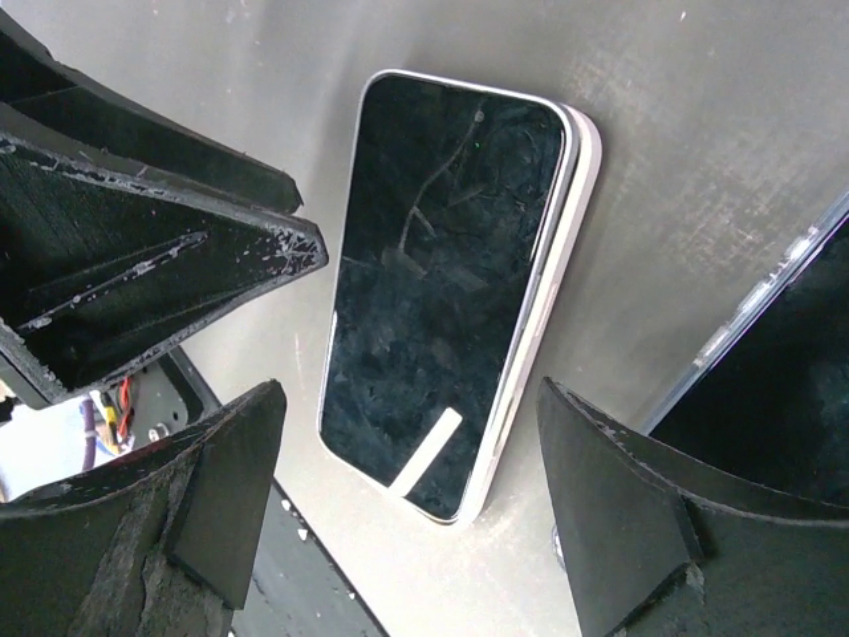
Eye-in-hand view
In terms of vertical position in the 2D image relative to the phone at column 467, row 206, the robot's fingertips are further down.
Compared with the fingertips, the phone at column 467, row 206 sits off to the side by 17 mm to the right.
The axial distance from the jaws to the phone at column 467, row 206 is 44 mm.
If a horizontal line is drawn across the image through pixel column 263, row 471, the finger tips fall above it.
